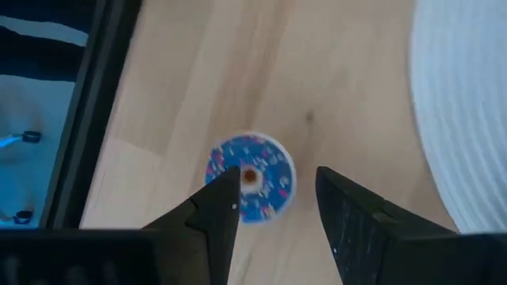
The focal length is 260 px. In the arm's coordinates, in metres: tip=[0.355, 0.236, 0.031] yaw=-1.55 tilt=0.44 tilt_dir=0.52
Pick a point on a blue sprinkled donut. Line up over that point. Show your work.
Blue sprinkled donut: at (251, 176)
Going straight down, the gripper lands at: (279, 185)
Gap right in the image ≈ -0.011 m
Gap up in the image ≈ 0.004 m
Image right, in the arm's axes = (cos(yaw), sin(yaw)) = (cos(-1.55), sin(-1.55)) = (0.021, -1.000)
Image up, in the arm's axes = (-sin(yaw), cos(yaw)) = (1.000, 0.021)
Move = gap right × image right + gap up × image up = -0.011 × (0.021, -1.000) + 0.004 × (1.000, 0.021) = (0.004, 0.011) m
Target = tip + move = (0.355, 0.236) + (0.004, 0.011) = (0.359, 0.247) m
Length of the move = √(0.004² + 0.011²) = 0.012 m
Lined up already (within 0.02 m)? 0.012 < 0.02, so yes
